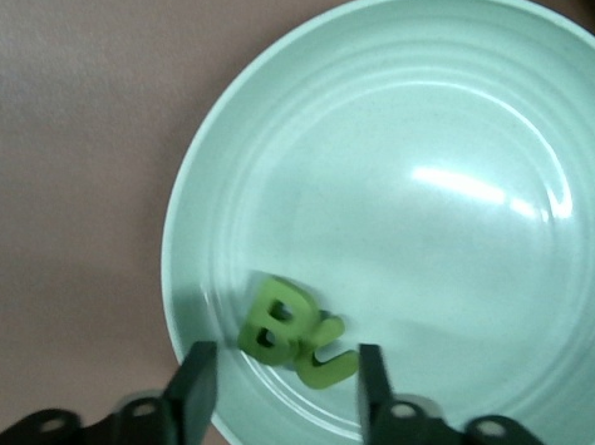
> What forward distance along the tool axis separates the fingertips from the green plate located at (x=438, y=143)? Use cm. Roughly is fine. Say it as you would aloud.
four centimetres
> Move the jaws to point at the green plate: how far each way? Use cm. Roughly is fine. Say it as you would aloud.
right: six centimetres / up: eight centimetres
